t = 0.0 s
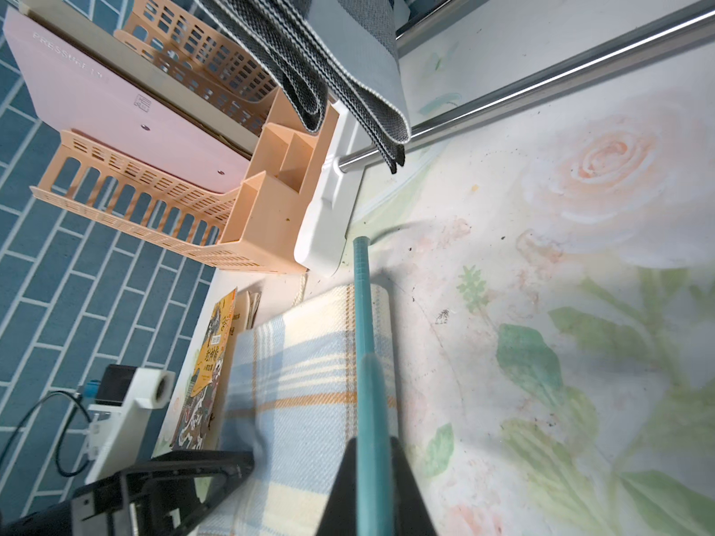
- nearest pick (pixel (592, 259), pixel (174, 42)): Pixel (592, 259).
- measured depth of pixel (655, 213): 16.0 cm.
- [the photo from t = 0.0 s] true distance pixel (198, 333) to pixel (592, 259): 62.5 cm.
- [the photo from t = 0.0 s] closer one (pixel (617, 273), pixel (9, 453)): Pixel (617, 273).
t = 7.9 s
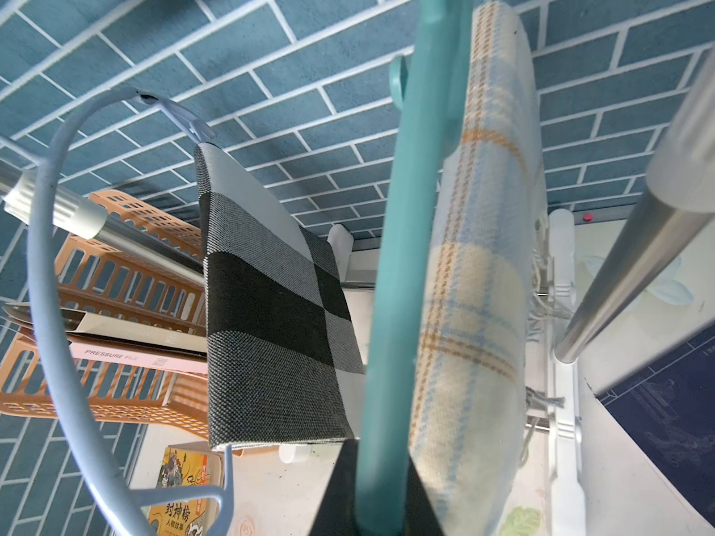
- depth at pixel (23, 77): 38.1 cm.
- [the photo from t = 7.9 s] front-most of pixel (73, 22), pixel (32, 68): Pixel (73, 22).
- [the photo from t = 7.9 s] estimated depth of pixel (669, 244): 11.7 cm.
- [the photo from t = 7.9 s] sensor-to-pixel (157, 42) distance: 32.1 cm.
